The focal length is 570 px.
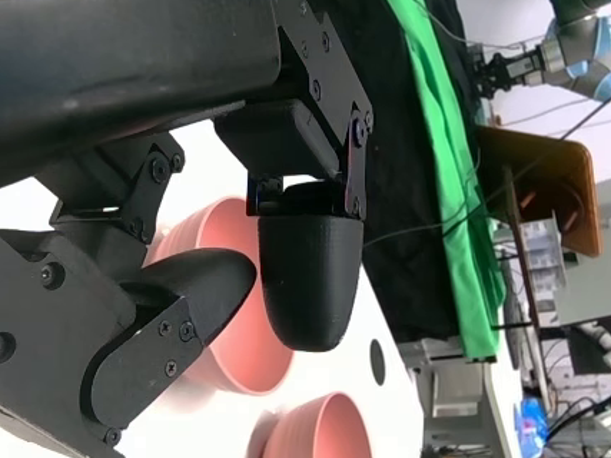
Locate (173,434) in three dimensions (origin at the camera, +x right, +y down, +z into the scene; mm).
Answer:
(-76, 119, 326)

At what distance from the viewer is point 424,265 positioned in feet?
3.67

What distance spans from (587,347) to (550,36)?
2.31 m

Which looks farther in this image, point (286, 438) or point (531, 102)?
point (531, 102)

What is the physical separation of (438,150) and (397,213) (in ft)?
0.46

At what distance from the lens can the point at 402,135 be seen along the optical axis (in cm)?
102.2

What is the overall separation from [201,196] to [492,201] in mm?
1011

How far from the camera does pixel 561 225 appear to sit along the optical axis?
4.062ft

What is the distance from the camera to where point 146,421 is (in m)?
0.31

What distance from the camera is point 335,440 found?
472 mm

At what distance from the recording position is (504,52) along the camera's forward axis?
1582 mm

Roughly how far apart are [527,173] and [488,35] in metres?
1.52

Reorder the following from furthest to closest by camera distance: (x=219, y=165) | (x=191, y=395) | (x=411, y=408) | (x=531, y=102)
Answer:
(x=531, y=102) → (x=411, y=408) → (x=219, y=165) → (x=191, y=395)

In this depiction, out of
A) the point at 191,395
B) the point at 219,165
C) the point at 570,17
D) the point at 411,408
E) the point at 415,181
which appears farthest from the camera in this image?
the point at 570,17

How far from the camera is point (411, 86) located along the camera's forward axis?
98.1 centimetres

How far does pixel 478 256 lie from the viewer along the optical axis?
114.7 cm

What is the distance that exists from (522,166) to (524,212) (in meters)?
0.11

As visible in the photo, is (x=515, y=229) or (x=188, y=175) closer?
(x=188, y=175)

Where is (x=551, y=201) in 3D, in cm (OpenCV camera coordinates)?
(53.2, -6.0, 123.6)

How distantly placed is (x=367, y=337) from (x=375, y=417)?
9.6 cm

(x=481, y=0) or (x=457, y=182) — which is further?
(x=481, y=0)

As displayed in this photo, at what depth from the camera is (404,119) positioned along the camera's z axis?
1.01m

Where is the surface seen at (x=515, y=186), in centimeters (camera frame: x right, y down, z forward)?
(47.5, -9.6, 129.4)
